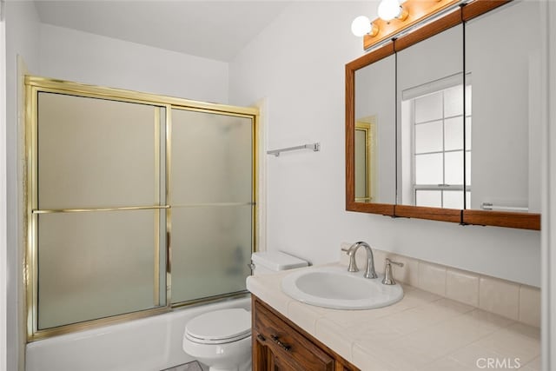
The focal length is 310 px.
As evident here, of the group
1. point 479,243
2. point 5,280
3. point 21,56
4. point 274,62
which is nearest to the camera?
point 479,243

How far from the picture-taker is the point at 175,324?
2.15 meters

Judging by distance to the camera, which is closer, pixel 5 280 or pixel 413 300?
pixel 413 300

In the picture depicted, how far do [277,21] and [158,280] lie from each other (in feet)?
6.67

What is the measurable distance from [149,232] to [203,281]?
55cm

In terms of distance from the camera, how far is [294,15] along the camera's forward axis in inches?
79.9

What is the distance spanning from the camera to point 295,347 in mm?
1066

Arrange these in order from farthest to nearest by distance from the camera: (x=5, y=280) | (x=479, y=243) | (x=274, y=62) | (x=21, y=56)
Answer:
(x=274, y=62)
(x=21, y=56)
(x=5, y=280)
(x=479, y=243)

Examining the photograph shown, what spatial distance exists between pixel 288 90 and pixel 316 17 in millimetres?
464

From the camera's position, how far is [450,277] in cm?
112

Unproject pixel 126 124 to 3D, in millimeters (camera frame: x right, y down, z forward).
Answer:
(-1020, -409, 2088)

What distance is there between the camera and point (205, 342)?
167 centimetres

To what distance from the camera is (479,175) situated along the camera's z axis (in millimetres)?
1004

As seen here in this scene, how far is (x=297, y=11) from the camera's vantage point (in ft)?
6.56

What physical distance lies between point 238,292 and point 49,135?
1.69m

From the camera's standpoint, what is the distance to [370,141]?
1.40 meters

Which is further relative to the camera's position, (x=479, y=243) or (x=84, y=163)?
(x=84, y=163)

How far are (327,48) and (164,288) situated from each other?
6.26 ft

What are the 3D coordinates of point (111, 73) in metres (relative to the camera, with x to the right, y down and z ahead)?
(-1.38, -0.93, 2.58)

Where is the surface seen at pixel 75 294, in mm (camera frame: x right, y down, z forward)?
(-1266, 678, 1937)

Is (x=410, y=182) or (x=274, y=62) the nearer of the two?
(x=410, y=182)

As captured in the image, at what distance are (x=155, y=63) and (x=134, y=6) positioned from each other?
675mm

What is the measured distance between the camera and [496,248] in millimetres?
1008
